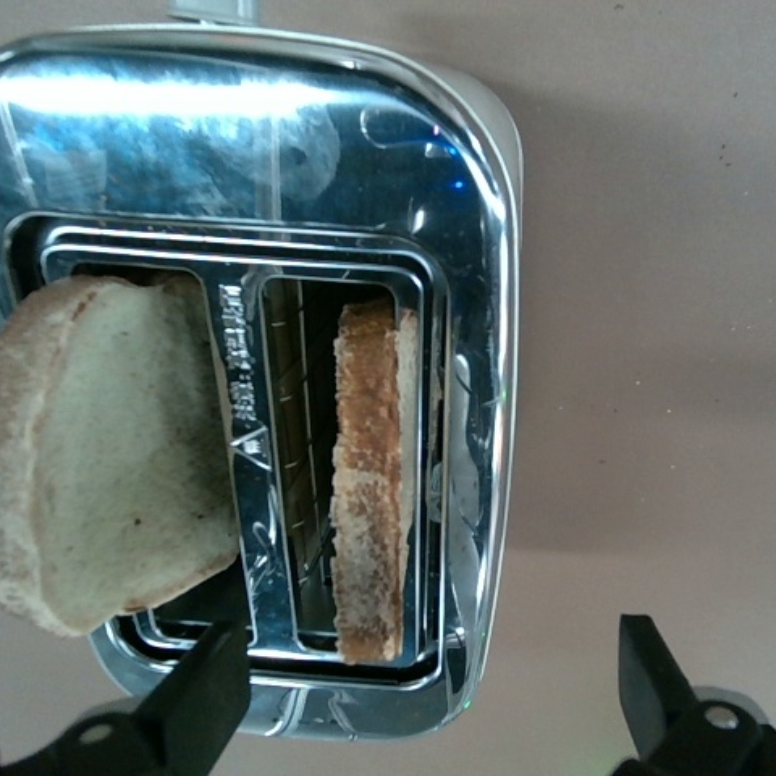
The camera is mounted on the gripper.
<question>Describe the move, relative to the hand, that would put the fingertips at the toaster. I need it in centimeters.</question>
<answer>left by 2.9 cm, then up by 11.6 cm, then back by 0.6 cm</answer>
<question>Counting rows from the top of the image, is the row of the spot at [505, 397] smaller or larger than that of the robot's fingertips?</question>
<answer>smaller</answer>
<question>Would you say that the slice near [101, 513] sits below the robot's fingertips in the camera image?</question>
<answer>no</answer>
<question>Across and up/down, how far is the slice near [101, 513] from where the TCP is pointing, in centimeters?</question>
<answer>left by 9.0 cm, then up by 3.0 cm</answer>
